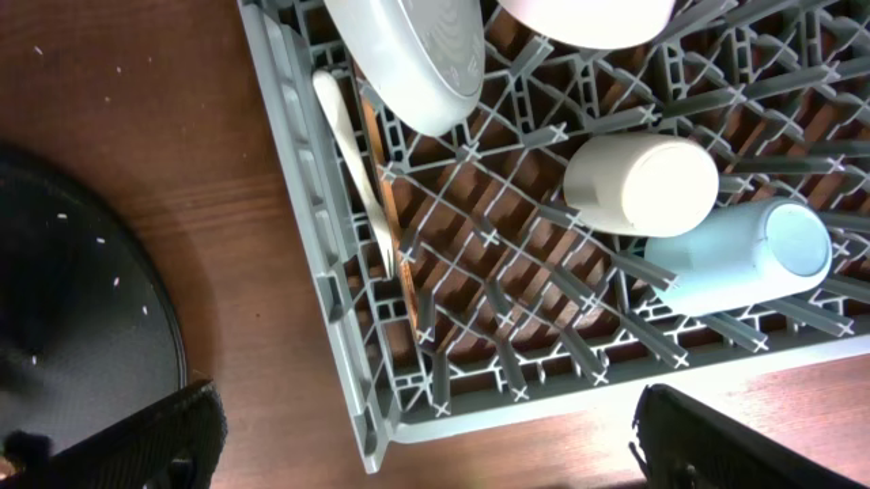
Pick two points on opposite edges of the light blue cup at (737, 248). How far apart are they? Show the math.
Physical span ~ 6.2 cm
Edge pixels: (727, 208), (751, 304)
Apparent span = sqrt((751 - 727)**2 + (304 - 208)**2) = 99 px
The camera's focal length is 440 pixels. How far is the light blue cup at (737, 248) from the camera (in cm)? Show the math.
Distance from the camera = focal length * physical span / apparent span = 440 * 6.2 / 99 = 27.6 cm
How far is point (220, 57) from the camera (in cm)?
34.8
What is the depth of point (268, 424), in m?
0.40
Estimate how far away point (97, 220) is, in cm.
36.6
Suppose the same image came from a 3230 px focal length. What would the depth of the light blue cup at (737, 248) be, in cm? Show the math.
Distance from the camera = focal length * physical span / apparent span = 3230 * 6.2 / 99 = 202.3 cm
